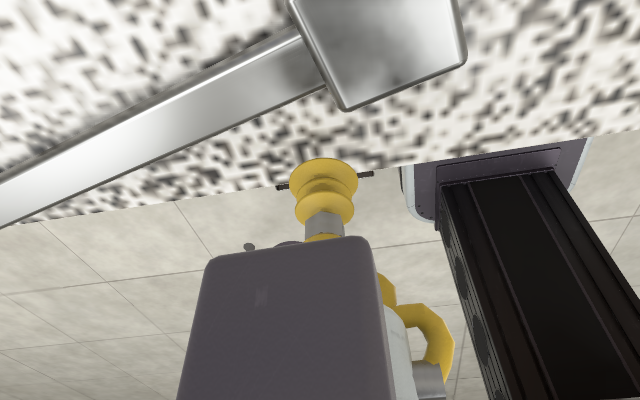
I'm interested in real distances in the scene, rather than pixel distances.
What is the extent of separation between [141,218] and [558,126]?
1.620m

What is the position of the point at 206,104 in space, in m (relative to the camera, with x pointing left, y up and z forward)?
(0.039, 0.033, 0.129)

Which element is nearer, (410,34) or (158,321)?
(410,34)

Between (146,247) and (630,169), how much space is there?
1.952 m

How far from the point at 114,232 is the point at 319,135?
5.590ft

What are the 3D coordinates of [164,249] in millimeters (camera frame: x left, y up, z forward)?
(698, -222, 1689)

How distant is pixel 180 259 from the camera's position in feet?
5.724

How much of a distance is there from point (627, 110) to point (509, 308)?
738 millimetres

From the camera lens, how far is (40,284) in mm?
1891

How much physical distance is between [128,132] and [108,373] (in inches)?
129.56

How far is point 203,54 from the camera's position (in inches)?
4.89

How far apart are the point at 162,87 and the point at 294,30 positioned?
0.053 meters

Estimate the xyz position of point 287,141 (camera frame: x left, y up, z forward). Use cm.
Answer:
(1.3, 2.3, 15.0)

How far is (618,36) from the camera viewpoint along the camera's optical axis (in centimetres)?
12.1

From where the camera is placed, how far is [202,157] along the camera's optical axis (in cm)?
15.5

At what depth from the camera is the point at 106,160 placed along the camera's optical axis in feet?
0.479

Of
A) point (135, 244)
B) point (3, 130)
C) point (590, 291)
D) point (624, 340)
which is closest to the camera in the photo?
point (3, 130)

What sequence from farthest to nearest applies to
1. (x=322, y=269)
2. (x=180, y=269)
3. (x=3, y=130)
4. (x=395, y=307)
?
(x=180, y=269)
(x=3, y=130)
(x=395, y=307)
(x=322, y=269)

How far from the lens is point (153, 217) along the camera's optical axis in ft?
5.032

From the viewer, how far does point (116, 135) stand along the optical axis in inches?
5.42

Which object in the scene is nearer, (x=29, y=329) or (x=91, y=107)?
(x=91, y=107)

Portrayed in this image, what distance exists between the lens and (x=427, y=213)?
115.2 cm

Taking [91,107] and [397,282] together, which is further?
[397,282]
